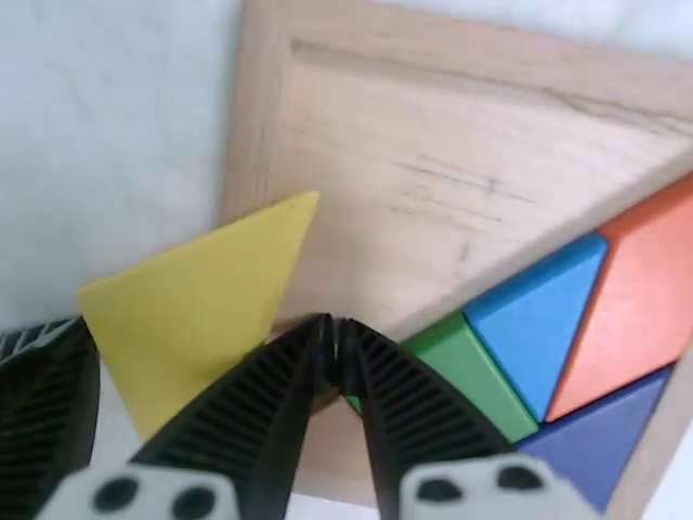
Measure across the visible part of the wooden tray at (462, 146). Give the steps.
Real size ≈ 9.2 cm
Opposite edges: (230, 155), (646, 195)
Size in pixels = √((646 − 230)² + (195 − 155)²) = 418 px
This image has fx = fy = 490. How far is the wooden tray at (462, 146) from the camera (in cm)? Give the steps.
Distance from the camera = focal length × real size ÷ size in pixels = 490 × 9.2 ÷ 418 = 10.8 cm
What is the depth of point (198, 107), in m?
0.105
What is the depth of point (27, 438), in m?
0.098
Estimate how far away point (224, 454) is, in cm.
8.1
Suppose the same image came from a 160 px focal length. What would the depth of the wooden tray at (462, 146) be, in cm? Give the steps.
Distance from the camera = focal length × real size ÷ size in pixels = 160 × 9.2 ÷ 418 = 3.5 cm
